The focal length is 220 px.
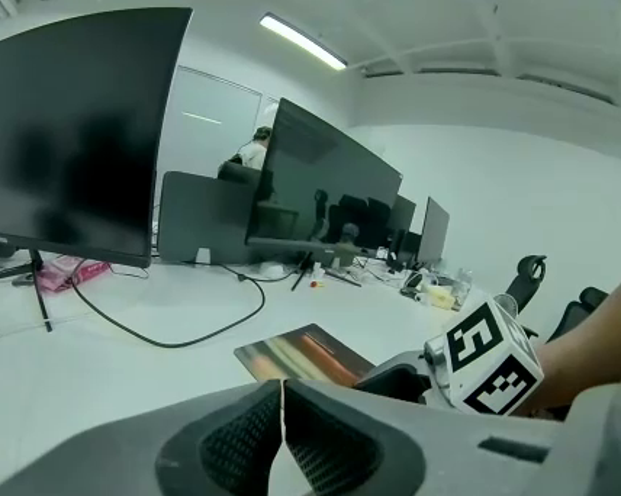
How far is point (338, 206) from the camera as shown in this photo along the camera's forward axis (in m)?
0.694

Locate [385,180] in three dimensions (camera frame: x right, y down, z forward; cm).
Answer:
(28.3, -25.5, 81.3)

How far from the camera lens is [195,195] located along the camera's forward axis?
20.43 inches

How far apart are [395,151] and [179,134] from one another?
2977 millimetres

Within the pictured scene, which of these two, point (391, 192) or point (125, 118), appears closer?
point (125, 118)

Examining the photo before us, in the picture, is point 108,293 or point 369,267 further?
point 369,267

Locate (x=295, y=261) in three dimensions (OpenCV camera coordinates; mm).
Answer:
(-57, 52, 830)

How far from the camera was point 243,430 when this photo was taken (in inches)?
2.34

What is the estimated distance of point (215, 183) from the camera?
1.789 ft

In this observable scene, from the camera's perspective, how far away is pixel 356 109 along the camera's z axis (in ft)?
12.247

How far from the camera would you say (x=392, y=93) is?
326.9 cm

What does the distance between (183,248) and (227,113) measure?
278.5cm

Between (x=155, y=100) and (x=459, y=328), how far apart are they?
1.387 feet

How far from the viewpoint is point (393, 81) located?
3269 mm

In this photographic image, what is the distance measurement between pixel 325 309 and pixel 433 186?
2.918m

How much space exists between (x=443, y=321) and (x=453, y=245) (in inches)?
89.73

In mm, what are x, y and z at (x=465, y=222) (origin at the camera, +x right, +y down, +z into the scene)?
(1897, -340, 2479)

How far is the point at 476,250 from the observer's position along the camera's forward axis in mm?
2356

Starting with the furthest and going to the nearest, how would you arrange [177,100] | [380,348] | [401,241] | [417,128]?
[417,128] > [177,100] > [401,241] > [380,348]

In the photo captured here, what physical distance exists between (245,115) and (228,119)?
261 mm

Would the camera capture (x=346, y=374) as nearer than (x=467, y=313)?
No

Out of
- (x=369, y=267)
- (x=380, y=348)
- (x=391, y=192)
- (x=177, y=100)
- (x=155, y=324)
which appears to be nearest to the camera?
(x=155, y=324)

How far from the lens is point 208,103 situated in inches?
92.87
